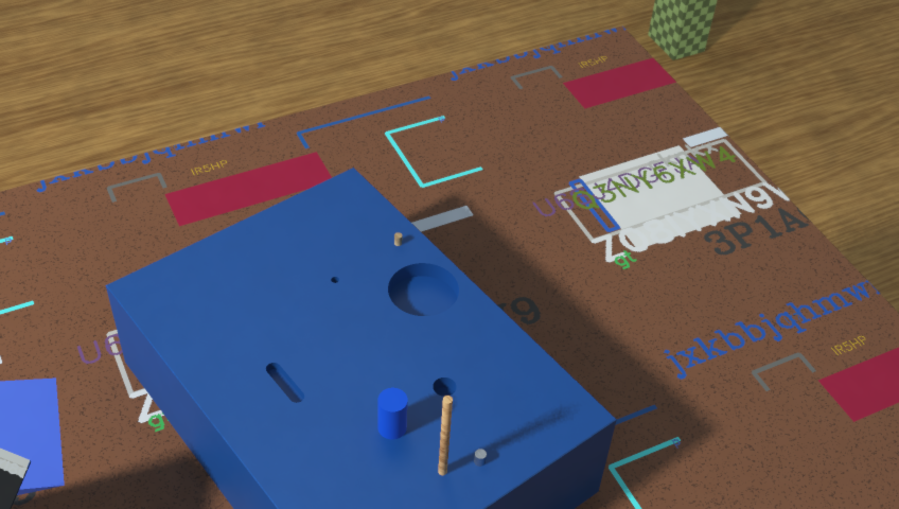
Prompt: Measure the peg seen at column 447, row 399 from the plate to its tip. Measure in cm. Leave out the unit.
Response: 5.3

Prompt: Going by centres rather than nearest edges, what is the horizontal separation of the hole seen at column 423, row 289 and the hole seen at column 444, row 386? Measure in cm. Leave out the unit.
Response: 6.2

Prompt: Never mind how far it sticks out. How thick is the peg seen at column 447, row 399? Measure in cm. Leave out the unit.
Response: 0.4

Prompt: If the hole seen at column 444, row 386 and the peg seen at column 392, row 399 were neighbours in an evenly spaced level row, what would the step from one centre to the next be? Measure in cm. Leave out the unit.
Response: 3.4

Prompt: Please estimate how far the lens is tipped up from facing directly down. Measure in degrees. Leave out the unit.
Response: 44

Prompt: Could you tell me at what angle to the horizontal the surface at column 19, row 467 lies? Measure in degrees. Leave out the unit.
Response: 30

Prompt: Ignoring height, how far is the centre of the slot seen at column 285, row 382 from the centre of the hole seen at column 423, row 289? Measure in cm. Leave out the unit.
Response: 8.8

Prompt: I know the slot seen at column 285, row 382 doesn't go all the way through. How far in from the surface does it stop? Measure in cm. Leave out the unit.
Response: 0.5

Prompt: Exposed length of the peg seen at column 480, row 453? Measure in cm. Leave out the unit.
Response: 0.6

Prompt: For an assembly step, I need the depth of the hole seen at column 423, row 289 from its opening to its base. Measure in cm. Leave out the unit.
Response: 1.0

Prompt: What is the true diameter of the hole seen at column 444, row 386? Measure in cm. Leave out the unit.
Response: 1.1

